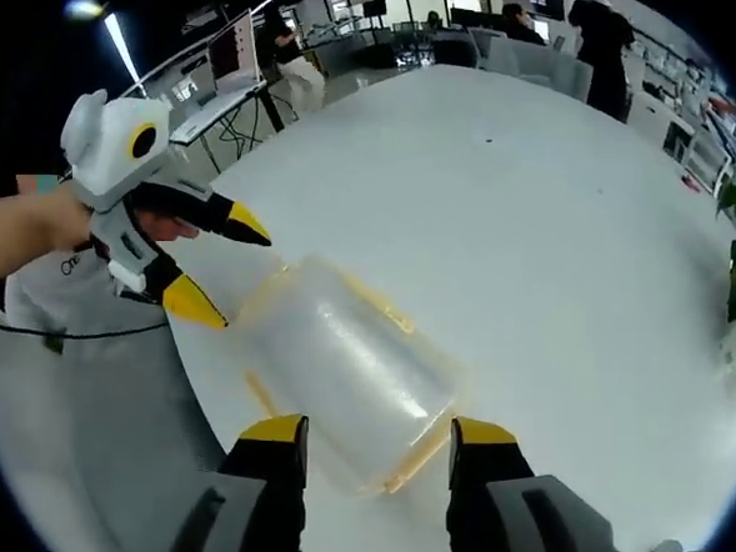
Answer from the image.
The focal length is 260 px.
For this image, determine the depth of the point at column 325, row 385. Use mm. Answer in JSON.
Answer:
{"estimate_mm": 226}
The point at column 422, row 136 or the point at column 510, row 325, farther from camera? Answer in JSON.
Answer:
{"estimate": "point at column 422, row 136"}
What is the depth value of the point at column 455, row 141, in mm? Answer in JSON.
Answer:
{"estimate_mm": 406}
